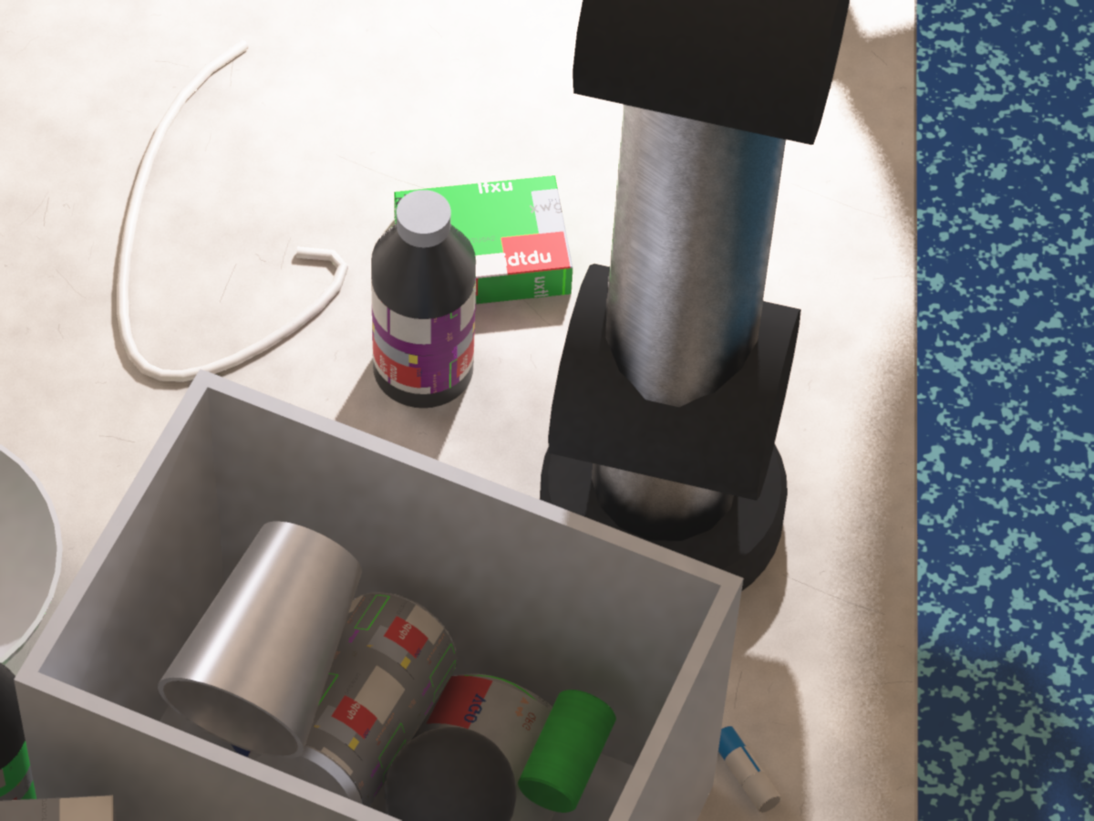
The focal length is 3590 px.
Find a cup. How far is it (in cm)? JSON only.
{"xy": [266, 642], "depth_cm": 175.8}
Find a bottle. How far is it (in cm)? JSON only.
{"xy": [423, 305], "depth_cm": 200.8}
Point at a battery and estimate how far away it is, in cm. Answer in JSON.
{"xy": [748, 770], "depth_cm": 195.3}
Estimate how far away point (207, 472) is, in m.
1.89
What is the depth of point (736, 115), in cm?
168.1
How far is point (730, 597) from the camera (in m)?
1.77
